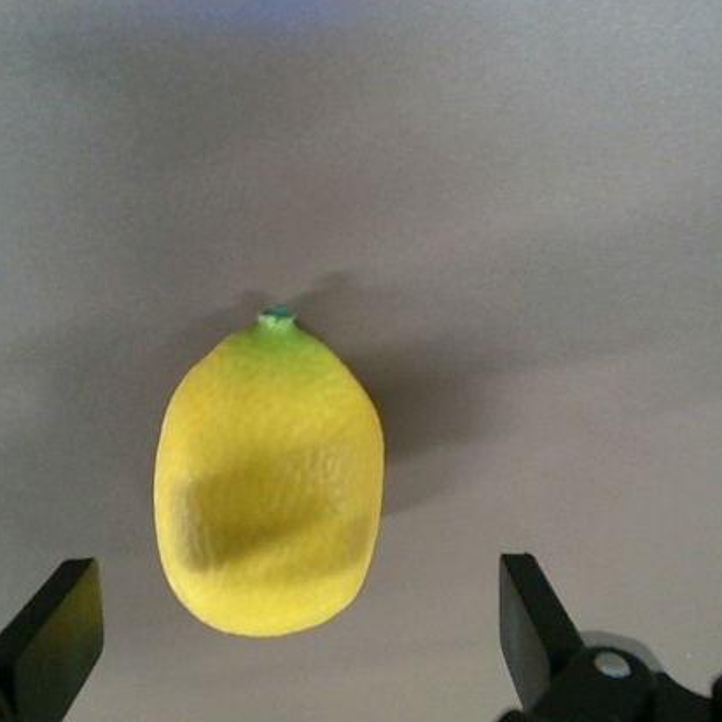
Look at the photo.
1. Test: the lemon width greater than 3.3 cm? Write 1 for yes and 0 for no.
1
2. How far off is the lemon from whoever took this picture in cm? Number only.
16.4
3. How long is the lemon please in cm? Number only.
8.9
